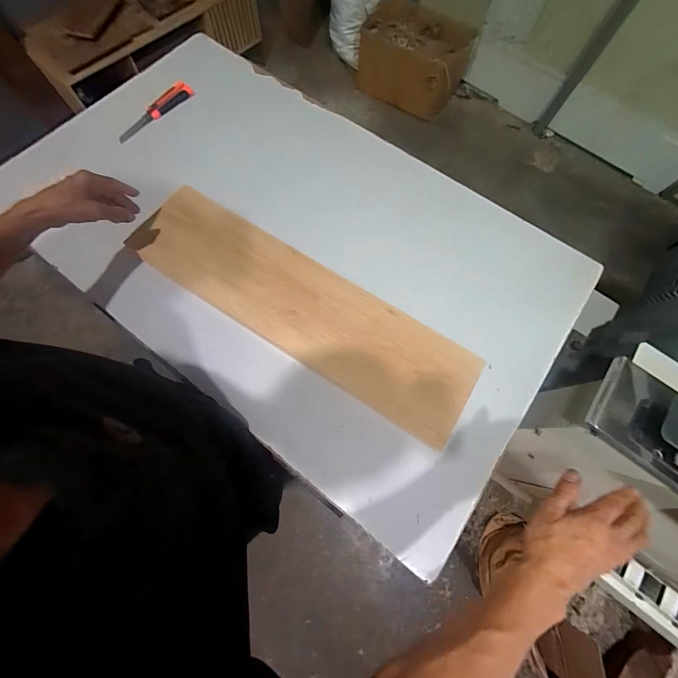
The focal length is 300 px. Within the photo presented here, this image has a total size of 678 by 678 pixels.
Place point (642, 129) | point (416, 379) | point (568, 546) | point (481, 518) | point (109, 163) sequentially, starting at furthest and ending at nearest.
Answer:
point (642, 129) > point (481, 518) > point (109, 163) > point (416, 379) > point (568, 546)

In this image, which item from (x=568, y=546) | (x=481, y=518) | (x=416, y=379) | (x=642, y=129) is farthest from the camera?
(x=642, y=129)

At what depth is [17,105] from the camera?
1606 millimetres

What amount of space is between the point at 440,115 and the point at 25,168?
6.794 feet

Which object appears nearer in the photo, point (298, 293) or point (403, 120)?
point (298, 293)

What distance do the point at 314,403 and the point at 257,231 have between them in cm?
35.7

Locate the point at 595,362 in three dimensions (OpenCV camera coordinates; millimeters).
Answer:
(602, 54, 693)

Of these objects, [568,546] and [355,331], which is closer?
[568,546]

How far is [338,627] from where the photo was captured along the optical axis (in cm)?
117.1

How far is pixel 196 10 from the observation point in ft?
4.618

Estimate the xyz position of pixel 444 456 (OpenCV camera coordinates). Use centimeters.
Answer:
(18.0, 20.1, 50.5)

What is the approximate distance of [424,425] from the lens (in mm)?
484

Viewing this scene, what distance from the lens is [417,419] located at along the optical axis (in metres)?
0.487

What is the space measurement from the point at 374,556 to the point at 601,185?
2.354 metres

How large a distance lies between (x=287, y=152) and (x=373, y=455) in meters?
0.748

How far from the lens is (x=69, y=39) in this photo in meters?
1.327

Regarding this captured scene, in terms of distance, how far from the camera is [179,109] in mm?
707

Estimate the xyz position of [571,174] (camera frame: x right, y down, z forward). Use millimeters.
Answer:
(1391, -985, 1766)

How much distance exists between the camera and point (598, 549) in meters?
0.317

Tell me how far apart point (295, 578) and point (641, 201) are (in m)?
2.679

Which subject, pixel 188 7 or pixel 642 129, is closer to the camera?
pixel 188 7

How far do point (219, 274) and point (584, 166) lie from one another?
2.351 meters

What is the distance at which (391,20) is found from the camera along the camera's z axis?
1.688 m
